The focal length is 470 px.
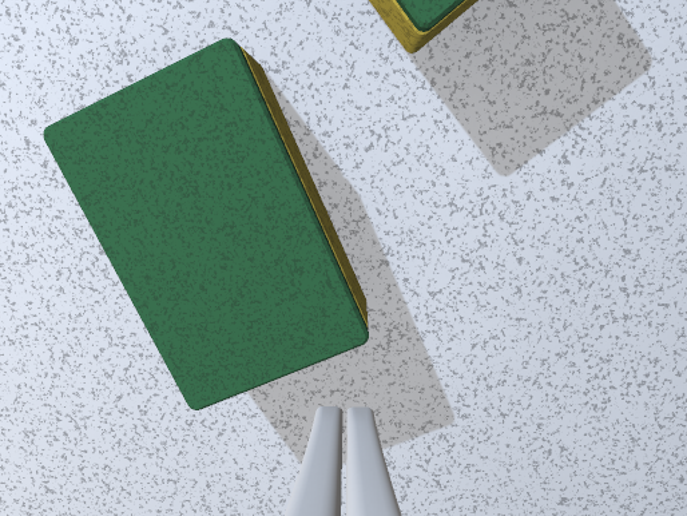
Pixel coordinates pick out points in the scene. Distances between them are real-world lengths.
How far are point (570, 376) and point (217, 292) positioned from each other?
0.447ft

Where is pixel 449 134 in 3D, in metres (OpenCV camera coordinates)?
(0.037, -0.043, 0.166)

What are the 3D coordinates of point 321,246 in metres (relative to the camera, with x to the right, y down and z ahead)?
(-0.006, -0.003, 0.137)

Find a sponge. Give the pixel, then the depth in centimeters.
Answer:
(213, 223), 13.6 centimeters

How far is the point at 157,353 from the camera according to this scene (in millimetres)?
187

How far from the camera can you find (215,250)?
13.8 cm

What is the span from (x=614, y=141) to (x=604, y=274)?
48mm

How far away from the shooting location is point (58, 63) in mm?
164

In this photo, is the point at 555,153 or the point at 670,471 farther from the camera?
the point at 670,471

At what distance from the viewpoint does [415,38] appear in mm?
139

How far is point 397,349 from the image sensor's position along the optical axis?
18.3cm

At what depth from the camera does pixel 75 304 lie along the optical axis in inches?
7.21

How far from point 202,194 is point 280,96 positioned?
52 mm

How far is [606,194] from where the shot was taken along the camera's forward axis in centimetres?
16.9

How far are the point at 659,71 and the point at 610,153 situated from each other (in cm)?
3.0

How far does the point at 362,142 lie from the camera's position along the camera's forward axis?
0.17m
